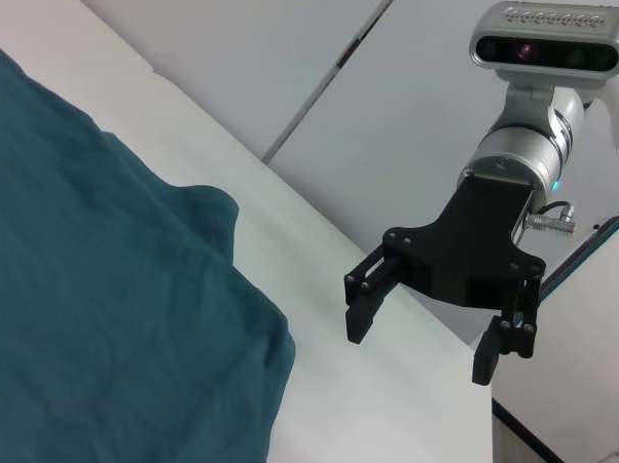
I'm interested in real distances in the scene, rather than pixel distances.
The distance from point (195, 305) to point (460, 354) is 41.7 cm.
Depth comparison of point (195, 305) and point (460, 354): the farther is point (460, 354).
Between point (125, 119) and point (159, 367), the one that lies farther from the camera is point (125, 119).
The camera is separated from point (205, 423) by 34.3 cm.
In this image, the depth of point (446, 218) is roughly 38.7 cm.
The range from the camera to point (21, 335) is 31.0 cm.
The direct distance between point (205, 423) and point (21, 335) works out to 10.6 cm.
